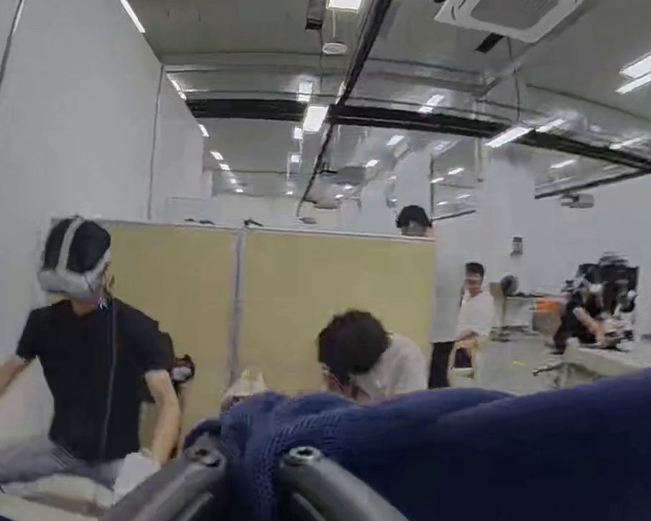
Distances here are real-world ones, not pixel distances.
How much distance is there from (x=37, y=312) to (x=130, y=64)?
2.429 meters

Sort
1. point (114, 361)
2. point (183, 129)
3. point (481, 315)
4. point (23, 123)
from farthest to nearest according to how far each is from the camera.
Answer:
point (183, 129)
point (481, 315)
point (23, 123)
point (114, 361)

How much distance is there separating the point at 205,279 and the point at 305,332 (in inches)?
22.18

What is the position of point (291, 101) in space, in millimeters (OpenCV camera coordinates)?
(-533, -2768, 6764)

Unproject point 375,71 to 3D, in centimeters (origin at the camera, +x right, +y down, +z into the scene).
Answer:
(103.8, -353.3, 719.3)

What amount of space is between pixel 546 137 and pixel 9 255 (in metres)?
8.726

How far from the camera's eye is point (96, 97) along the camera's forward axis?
7.401 feet

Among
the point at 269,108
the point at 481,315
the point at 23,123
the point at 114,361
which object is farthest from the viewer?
the point at 269,108

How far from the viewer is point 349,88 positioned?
5613mm

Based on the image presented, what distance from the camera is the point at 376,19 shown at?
3751mm

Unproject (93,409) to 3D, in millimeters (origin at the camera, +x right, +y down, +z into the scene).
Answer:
(-731, 494, 1112)

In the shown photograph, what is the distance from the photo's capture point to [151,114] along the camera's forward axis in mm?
3445

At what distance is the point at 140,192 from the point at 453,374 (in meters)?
3.135

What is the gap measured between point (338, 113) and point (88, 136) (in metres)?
5.059

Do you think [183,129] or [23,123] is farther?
[183,129]

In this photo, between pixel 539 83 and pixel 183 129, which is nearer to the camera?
pixel 183 129

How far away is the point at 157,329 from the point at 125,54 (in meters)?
2.496

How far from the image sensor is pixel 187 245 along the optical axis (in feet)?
6.394

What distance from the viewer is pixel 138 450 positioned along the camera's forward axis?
1.203 metres

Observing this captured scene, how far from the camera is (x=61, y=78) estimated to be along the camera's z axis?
69.65 inches

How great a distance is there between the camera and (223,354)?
196.3cm

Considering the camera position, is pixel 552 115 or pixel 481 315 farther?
pixel 552 115

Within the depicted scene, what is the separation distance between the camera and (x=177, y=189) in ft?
15.180
